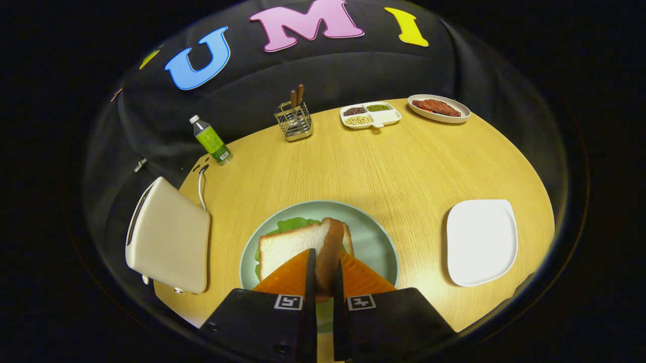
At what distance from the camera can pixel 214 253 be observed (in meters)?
0.243

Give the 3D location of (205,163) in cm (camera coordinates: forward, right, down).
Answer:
(53.9, -50.0, -11.5)

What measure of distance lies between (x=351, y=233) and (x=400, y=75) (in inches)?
26.55

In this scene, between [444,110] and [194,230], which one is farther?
[444,110]

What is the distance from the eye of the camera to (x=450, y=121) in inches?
12.14

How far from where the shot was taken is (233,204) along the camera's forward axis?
1.063 ft

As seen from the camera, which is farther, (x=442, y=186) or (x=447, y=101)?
(x=447, y=101)

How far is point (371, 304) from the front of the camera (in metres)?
0.060

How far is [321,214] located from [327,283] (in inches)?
5.46

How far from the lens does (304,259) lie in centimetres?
12.3

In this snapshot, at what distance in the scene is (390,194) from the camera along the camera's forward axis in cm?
25.0

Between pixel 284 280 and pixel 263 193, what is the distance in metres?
0.262

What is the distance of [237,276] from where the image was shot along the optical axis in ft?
0.673

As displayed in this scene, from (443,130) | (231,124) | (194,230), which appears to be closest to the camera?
(194,230)

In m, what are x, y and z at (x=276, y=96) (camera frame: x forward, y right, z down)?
(0.494, -0.184, -0.382)

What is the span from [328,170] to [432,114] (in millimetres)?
324

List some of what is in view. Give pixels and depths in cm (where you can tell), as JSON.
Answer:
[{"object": "green bottle", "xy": [212, 141], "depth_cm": 40.2}, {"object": "white tray", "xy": [482, 242]}, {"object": "white toaster", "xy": [169, 237]}, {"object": "pale green plate", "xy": [376, 242], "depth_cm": 19.2}]

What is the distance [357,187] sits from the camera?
27.7cm
